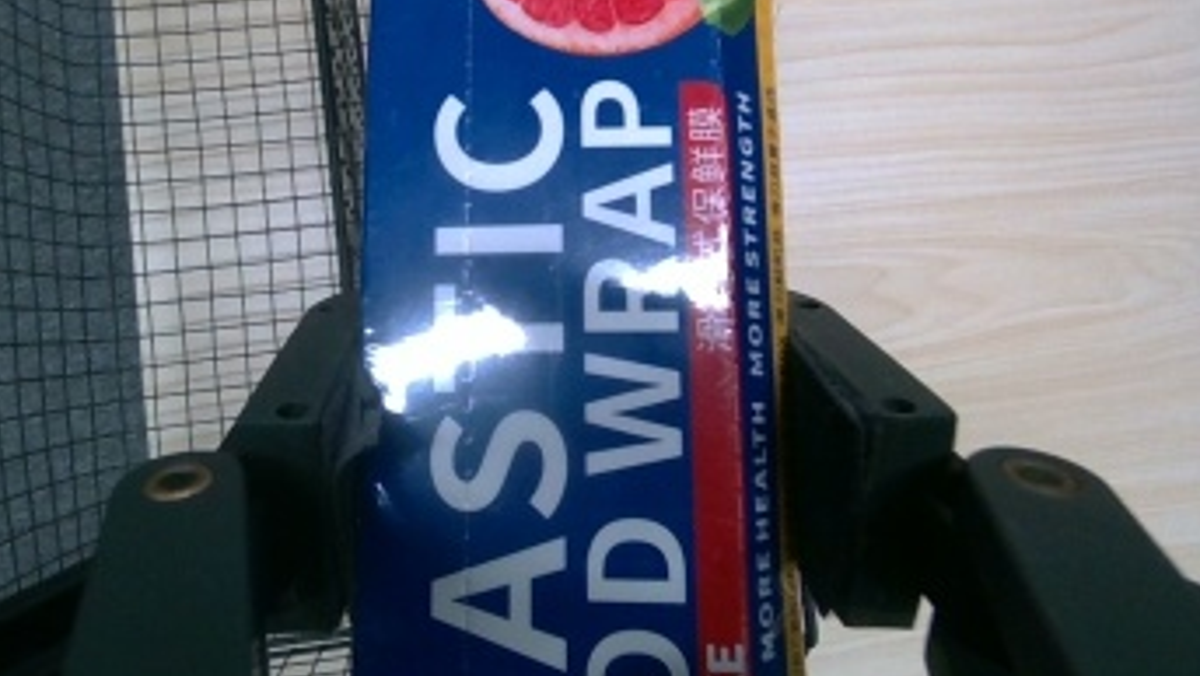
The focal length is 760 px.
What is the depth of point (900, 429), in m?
0.069
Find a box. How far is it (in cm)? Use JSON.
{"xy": [572, 309], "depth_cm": 8.3}
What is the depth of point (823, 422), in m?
0.077
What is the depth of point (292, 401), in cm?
7.5
